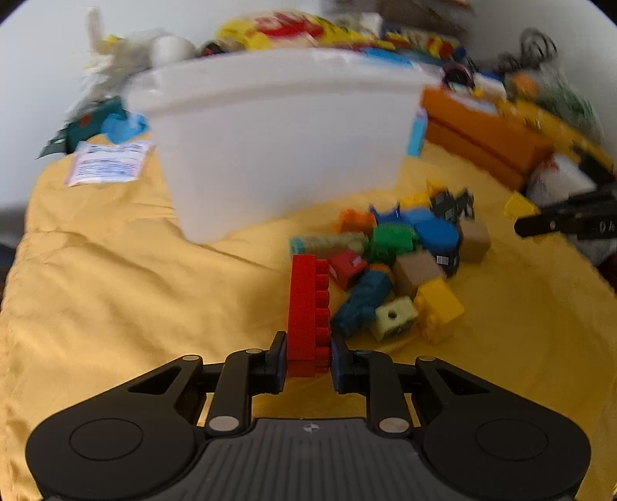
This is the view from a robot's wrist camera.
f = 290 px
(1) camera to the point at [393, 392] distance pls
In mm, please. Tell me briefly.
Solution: Measured from the camera, the point at [393, 392] is 72mm away.
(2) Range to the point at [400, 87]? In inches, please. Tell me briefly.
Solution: The point at [400, 87] has a depth from the camera of 7.7in.
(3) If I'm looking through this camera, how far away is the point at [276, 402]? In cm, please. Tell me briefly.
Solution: The depth of the point at [276, 402] is 14.8cm.
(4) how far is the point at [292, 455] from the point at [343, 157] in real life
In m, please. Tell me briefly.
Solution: From the point at [343, 157] to the point at [292, 455] it is 0.231m.
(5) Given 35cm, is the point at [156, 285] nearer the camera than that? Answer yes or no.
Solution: yes
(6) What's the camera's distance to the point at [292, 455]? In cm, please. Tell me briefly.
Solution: The camera sees the point at [292, 455] at a depth of 5.1cm.
